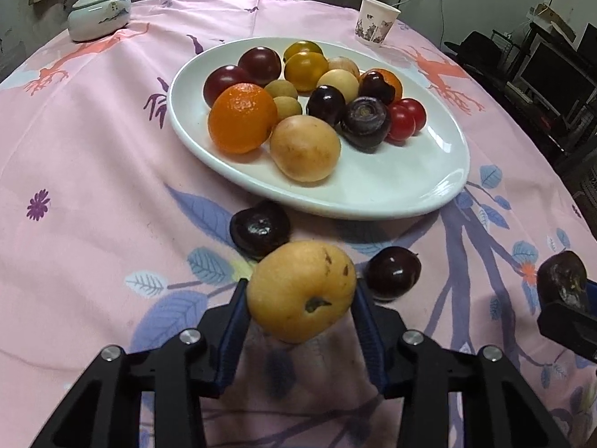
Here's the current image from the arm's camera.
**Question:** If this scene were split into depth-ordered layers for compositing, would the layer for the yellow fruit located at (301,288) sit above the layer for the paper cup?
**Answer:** yes

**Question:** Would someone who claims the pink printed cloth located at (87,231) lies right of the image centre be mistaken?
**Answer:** yes

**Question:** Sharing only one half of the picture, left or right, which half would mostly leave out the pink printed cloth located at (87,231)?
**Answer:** right

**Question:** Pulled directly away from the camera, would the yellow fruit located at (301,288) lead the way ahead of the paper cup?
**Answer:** no

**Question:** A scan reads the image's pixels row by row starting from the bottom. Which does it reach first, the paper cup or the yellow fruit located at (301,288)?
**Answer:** the yellow fruit

